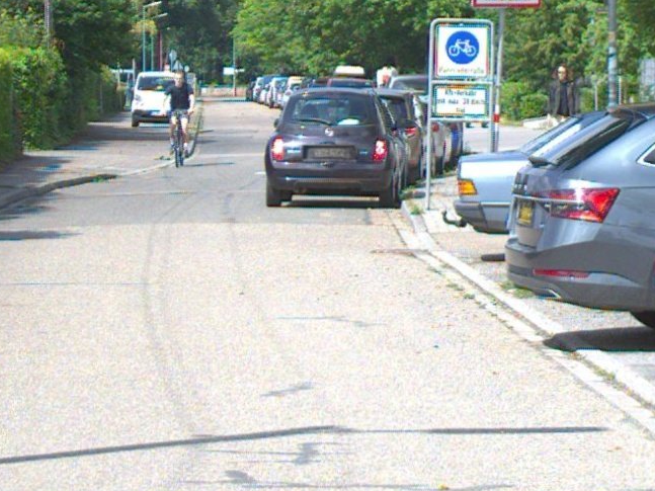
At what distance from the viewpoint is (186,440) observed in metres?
15.2

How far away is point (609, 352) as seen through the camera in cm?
2037

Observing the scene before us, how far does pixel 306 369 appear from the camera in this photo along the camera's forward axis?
19.2m

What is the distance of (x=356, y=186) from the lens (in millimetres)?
43881

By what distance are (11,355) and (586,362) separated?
3290 millimetres

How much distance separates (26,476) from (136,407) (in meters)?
3.09

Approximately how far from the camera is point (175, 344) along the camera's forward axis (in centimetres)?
2095

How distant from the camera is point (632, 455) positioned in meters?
14.8

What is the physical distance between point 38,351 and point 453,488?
713cm

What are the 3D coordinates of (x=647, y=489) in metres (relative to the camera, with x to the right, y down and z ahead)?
(1.24, 0.94, 13.53)

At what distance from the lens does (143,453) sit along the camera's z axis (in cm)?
1471

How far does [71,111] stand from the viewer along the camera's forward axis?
255 ft

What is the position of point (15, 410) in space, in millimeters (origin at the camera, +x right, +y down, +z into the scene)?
(-1484, 783, 16517)

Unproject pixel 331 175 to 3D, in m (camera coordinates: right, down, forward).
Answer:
(0.05, -0.87, 43.80)

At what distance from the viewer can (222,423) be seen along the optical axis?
16.0 metres
